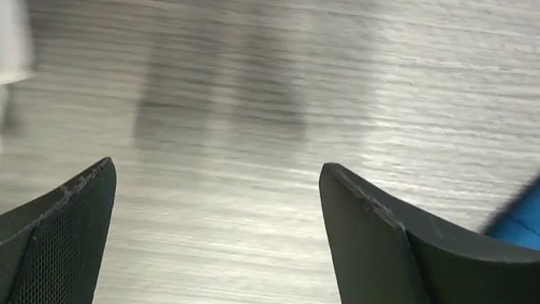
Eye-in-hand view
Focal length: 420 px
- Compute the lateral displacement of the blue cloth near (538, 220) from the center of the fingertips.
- 14 cm right
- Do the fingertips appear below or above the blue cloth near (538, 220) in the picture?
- above
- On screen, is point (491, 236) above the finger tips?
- no
